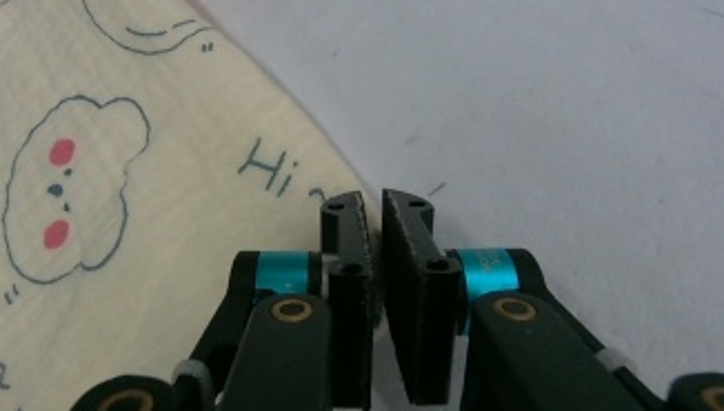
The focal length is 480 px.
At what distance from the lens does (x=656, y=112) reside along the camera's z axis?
0.379ft

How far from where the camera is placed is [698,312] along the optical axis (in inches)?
3.94

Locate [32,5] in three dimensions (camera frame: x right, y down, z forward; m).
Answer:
(-0.117, -0.071, 0.162)

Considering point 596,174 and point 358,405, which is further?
point 596,174

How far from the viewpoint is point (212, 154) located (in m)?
0.13

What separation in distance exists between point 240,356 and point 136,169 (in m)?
0.09

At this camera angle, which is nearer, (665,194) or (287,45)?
(665,194)

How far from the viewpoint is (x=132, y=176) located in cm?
12.9

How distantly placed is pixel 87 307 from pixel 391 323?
81 millimetres

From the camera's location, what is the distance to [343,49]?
0.14 metres

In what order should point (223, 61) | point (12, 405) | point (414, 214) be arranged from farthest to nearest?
point (223, 61) > point (12, 405) > point (414, 214)

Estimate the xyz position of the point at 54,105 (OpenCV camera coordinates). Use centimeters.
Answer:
(-9.7, -3.2, 14.3)

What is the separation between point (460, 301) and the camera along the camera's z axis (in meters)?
0.08

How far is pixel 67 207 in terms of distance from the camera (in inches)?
5.08

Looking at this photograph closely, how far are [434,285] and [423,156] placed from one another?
0.164ft

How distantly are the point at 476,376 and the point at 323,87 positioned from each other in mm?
88

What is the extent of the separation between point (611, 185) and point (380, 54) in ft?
0.21

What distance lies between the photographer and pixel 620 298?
0.10 meters

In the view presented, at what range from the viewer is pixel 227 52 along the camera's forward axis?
14.1cm

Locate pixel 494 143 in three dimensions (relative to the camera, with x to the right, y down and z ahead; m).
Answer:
(0.031, -0.015, 0.119)

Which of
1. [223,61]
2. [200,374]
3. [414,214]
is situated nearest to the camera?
[200,374]

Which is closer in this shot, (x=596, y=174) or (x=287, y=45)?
(x=596, y=174)

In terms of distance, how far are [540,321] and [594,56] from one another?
3.18 inches
